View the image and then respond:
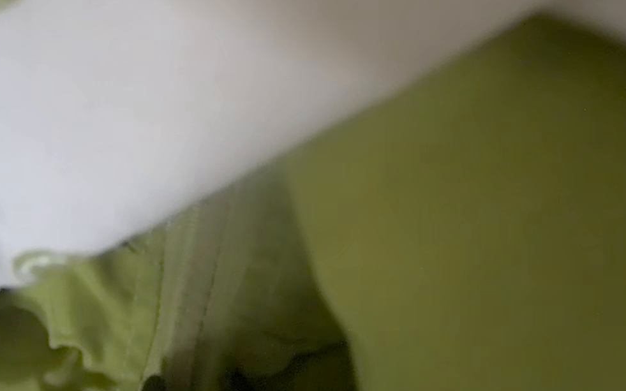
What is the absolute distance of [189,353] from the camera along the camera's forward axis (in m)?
0.09

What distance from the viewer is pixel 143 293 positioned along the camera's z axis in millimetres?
87

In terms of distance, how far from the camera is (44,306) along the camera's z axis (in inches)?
3.43

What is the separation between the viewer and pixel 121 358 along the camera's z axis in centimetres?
9.0

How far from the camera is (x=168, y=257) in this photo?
0.09 metres

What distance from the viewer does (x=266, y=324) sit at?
0.293ft

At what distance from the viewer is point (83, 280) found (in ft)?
0.28

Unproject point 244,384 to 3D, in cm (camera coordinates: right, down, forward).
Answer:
(-1.5, 3.7, 9.2)

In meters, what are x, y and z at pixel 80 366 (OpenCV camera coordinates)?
(-0.053, 0.037, 0.092)

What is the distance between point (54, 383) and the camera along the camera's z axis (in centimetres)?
9.0

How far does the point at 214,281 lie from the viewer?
0.280ft
